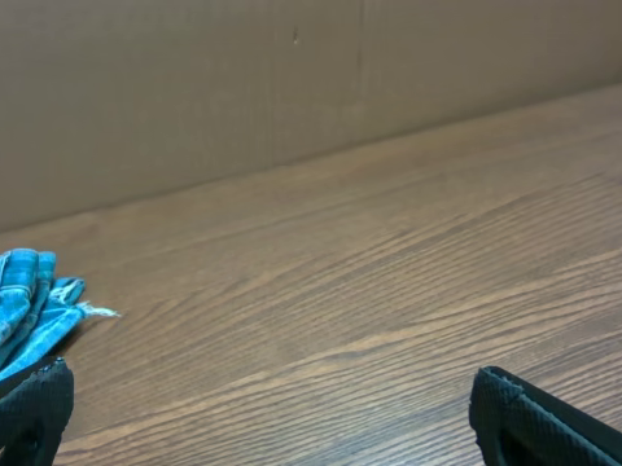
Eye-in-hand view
The camera sees pixel (x=503, y=83) at a depth of 30 in.
The image puts pixel (x=336, y=38) at a depth of 23 in.
In this photo, of pixel (x=253, y=377) and pixel (x=75, y=280), the more distant one is pixel (x=75, y=280).
Relative to the camera, pixel (x=307, y=332) sits at a depth of 14 in.
Pixel (x=449, y=307) is at a depth of 14 in.
Measured from the camera, pixel (x=165, y=198) is 23 in away.
The estimated distance from pixel (x=165, y=198) to pixel (x=253, y=377) is 14 in.
